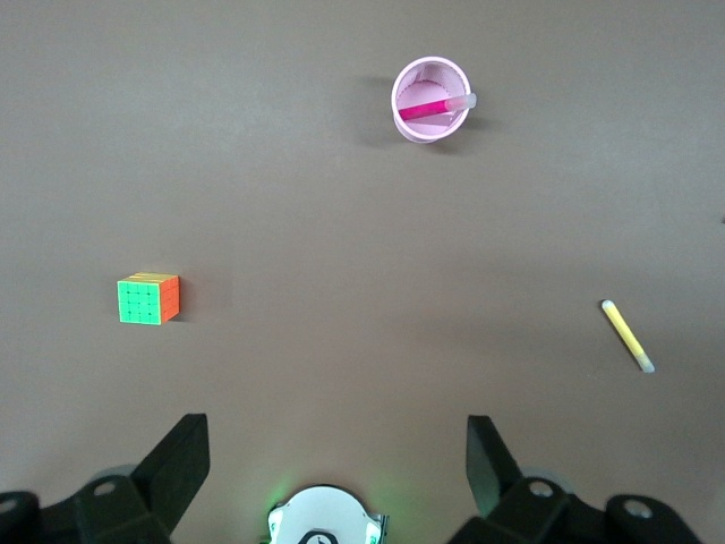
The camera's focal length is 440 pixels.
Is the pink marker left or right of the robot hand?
Right.

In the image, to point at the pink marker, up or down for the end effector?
Up.

